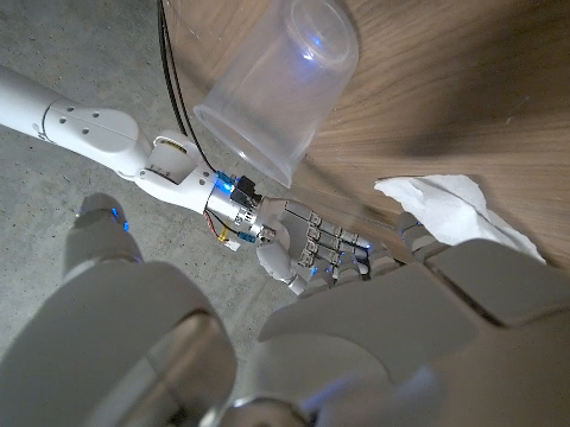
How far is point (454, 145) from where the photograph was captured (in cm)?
19.6

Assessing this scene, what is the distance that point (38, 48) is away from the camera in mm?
706

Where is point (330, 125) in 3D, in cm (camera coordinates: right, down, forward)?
(5.3, -9.3, 30.2)

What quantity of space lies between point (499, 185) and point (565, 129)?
76mm

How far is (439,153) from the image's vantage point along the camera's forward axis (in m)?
0.216

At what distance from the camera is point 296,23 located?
0.171 metres

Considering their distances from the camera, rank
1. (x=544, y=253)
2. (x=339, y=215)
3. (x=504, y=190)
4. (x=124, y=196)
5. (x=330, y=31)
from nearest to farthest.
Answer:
1. (x=330, y=31)
2. (x=504, y=190)
3. (x=544, y=253)
4. (x=339, y=215)
5. (x=124, y=196)

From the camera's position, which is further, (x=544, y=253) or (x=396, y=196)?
(x=396, y=196)

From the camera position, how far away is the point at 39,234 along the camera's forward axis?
2.498 feet

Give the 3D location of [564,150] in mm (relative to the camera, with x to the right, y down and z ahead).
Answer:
(158, -33, 140)

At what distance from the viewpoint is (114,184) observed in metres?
0.807

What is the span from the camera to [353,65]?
0.597 ft

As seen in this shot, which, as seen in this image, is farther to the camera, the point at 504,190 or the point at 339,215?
the point at 339,215

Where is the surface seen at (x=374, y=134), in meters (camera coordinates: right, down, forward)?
(0.089, -0.071, 0.257)

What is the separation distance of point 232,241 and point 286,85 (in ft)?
0.962

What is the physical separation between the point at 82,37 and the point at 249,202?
28.13 inches

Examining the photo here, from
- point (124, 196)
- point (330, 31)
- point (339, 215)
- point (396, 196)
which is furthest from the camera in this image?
point (124, 196)

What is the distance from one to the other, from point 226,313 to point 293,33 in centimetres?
96.1

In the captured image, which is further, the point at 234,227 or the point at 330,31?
the point at 234,227

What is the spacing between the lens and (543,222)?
0.202m

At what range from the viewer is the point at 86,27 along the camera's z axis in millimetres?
733

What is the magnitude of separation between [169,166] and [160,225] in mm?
546

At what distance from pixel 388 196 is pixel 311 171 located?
0.625ft
